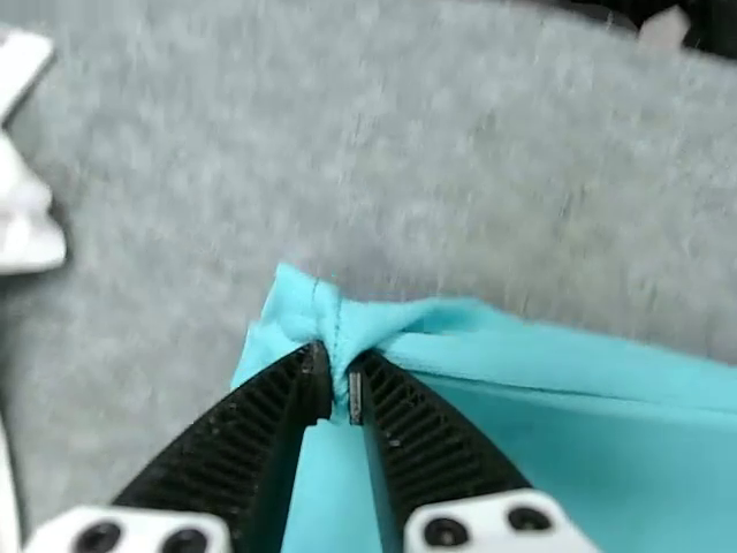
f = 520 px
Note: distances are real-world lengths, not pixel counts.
Prompt: Estimate the distance that separates the spot at pixel x=544, y=103 and the spot at pixel x=154, y=285.
Response: A string stretched from the spot at pixel x=544, y=103 to the spot at pixel x=154, y=285 would measure 6.6 in.

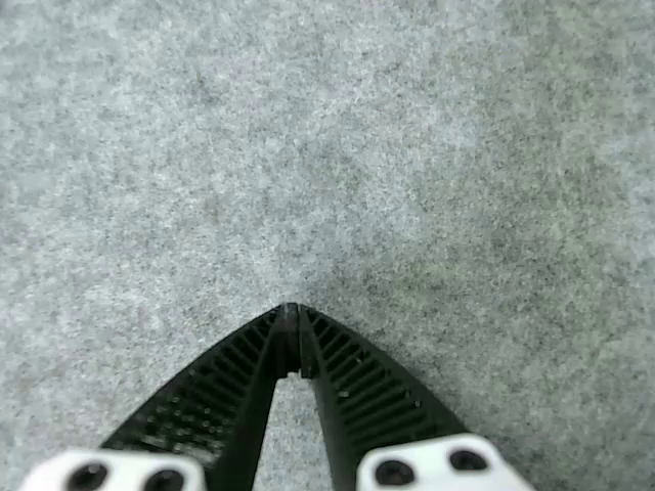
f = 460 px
Prompt: Estimate the distance that separates the spot at pixel x=635, y=439 and the spot at pixel x=265, y=294.
Response: A string stretched from the spot at pixel x=635, y=439 to the spot at pixel x=265, y=294 would measure 4.1 in.

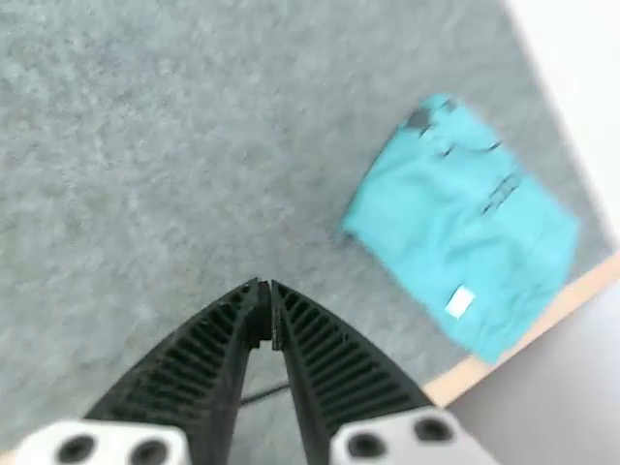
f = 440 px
Prompt: Estimate the distance that separates the spot at pixel x=191, y=358 and the spot at pixel x=574, y=287.
Response: A string stretched from the spot at pixel x=191, y=358 to the spot at pixel x=574, y=287 would measure 15.0 in.

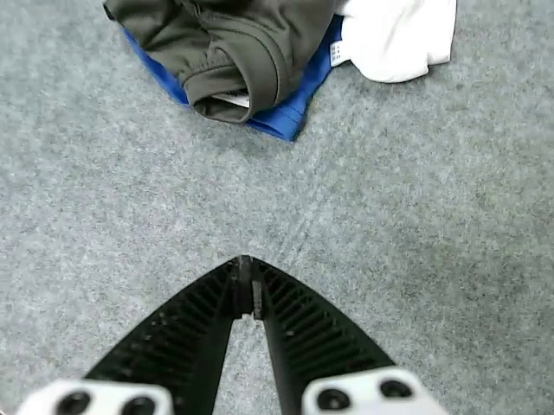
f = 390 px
Prompt: Estimate the distance that separates the spot at pixel x=383, y=45 and the spot at pixel x=343, y=323.
Response: A string stretched from the spot at pixel x=383, y=45 to the spot at pixel x=343, y=323 would measure 7.6 in.

